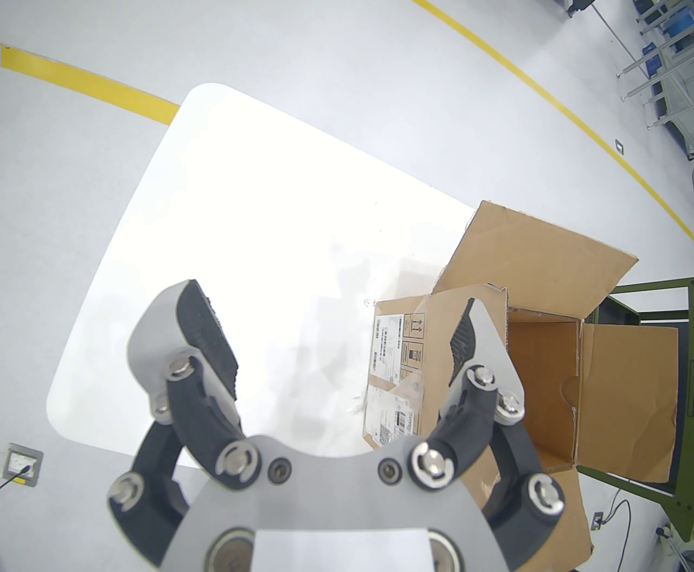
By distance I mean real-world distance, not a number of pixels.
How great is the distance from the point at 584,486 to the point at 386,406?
100.6cm

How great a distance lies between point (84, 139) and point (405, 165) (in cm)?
55.4

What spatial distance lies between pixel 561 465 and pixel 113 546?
0.68 m

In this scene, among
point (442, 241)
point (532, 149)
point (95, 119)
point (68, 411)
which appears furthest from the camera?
point (532, 149)

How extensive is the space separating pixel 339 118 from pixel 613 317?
1.34 metres

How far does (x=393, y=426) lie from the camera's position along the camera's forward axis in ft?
1.10

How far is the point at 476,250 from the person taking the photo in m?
0.30

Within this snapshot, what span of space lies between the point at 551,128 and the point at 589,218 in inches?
11.80

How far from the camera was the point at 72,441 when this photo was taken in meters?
0.32

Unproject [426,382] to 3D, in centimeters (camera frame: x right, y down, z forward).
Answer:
(10.1, 10.6, 29.1)

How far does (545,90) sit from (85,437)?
4.535ft

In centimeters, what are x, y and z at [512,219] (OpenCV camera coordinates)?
(19.8, -7.9, 28.6)

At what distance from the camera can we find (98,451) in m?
0.33

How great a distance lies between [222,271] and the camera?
0.40m

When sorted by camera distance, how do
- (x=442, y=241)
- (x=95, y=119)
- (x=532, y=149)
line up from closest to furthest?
(x=95, y=119) < (x=442, y=241) < (x=532, y=149)

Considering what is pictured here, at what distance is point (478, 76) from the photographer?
65.3 centimetres

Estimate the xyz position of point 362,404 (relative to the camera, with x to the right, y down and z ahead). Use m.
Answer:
(0.044, 0.197, 0.440)

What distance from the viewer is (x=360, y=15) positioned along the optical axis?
55.2 centimetres

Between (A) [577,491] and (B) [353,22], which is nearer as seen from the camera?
(A) [577,491]

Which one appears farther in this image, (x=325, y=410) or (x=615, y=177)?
(x=615, y=177)

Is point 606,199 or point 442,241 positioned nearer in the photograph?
point 442,241

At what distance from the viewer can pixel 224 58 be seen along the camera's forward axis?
1.441 feet

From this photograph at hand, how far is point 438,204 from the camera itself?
54.7 cm
